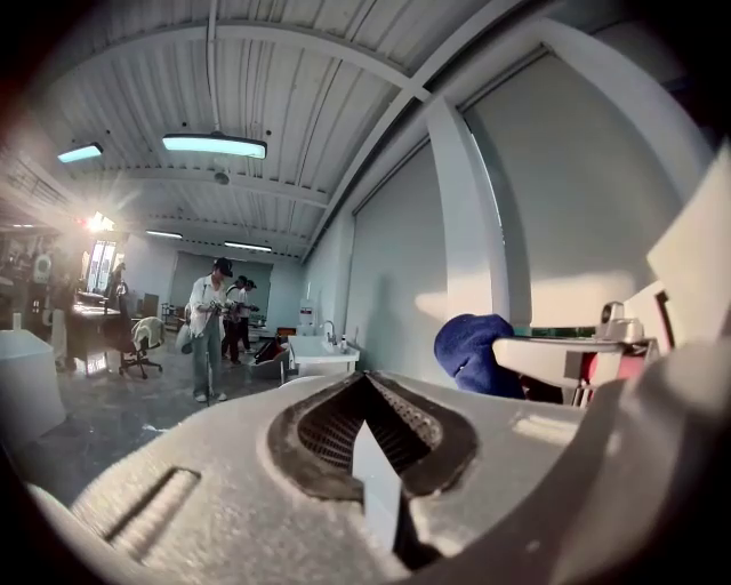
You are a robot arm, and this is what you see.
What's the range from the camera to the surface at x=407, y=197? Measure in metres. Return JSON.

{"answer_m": 1.313}

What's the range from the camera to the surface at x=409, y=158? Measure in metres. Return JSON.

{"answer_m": 1.312}

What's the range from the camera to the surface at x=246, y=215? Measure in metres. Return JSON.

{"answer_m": 2.829}

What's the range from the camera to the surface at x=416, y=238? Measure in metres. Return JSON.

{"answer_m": 1.173}

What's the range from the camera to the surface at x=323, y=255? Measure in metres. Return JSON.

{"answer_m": 2.997}

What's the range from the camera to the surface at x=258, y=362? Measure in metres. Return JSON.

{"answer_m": 2.382}

